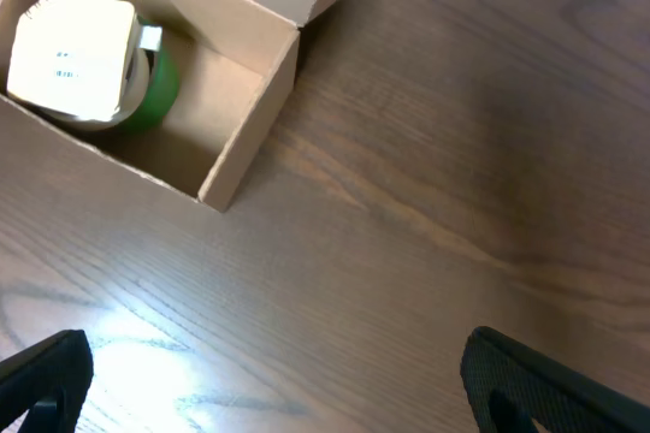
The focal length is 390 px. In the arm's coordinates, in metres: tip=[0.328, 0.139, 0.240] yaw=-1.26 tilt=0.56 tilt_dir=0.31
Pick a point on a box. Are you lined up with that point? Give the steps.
Box: at (231, 37)
Going straight down, the gripper lands at: (275, 290)
Offset right in the image ≈ -0.037 m
Offset up in the image ≈ 0.202 m
Image right, in the arm's axes = (cos(yaw), sin(yaw)) = (cos(-1.26), sin(-1.26)) = (0.306, -0.952)
Image up, in the arm's axes = (-sin(yaw), cos(yaw)) = (0.952, 0.306)
Move = offset right × image right + offset up × image up = -0.037 × (0.306, -0.952) + 0.202 × (0.952, 0.306) = (0.181, 0.097) m
New position = tip + move = (0.328, 0.139) + (0.181, 0.097) = (0.509, 0.236) m
Distance to move = √(0.181² + 0.097²) = 0.205 m
Lined up (within 0.02 m)? 0.205 ≥ 0.02, so no
